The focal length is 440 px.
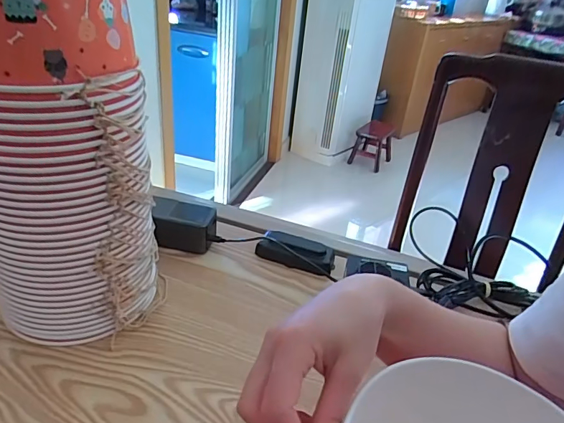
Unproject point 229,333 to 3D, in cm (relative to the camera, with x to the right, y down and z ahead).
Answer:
(-5.9, 13.5, 48.5)

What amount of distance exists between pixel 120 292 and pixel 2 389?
130 mm

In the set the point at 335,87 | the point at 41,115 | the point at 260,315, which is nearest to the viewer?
the point at 41,115

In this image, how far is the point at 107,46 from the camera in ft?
1.113

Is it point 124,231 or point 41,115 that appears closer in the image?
point 41,115

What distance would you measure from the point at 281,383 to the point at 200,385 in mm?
208

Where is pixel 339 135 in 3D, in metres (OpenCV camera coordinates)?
(0.374, -0.501, 2.860)

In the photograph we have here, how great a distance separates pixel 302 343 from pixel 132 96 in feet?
0.820

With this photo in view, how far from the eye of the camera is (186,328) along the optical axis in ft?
1.591

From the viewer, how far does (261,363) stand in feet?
0.899

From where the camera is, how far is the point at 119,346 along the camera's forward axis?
1.484 ft

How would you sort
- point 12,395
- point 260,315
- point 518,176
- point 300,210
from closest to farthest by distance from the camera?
1. point 12,395
2. point 260,315
3. point 518,176
4. point 300,210

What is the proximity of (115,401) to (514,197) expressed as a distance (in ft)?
3.373

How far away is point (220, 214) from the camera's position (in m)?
0.701

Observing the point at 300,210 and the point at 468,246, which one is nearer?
the point at 468,246

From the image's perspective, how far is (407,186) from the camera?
1107 mm

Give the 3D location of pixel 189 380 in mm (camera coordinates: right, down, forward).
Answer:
(-91, 166, 429)

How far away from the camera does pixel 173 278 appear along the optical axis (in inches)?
21.56

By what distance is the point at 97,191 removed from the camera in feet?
1.244

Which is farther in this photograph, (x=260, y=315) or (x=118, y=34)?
(x=260, y=315)

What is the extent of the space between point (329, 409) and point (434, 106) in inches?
37.46

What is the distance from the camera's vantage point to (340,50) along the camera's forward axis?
2583 mm

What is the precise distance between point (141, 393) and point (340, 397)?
23.1cm
